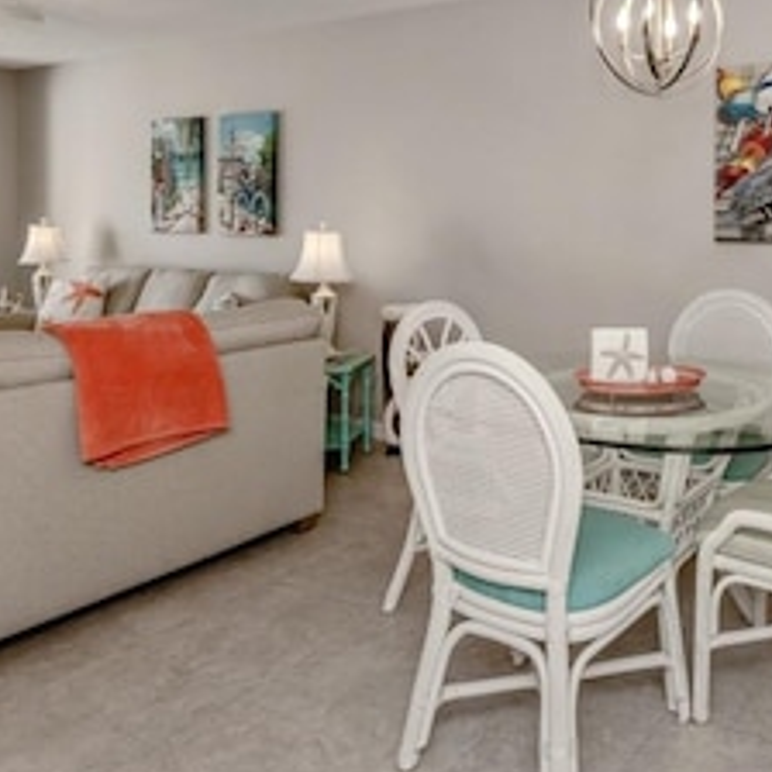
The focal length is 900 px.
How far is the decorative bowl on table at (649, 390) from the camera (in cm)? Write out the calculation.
Edges: (576, 381), (703, 381)
True span ≈ 34.5 cm
Span in the image = 703 − 576 = 127 px
Distance = focal length × true span ÷ span in the image = 900 × 34.5 ÷ 127 = 244.5 cm
